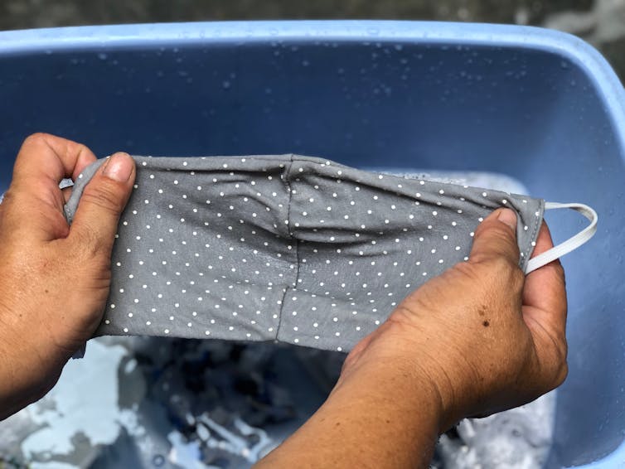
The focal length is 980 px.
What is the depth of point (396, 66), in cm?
50.2
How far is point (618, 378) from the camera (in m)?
0.455
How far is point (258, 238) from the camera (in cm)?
43.8
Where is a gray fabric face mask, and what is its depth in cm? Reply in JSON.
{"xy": [288, 246], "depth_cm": 43.8}
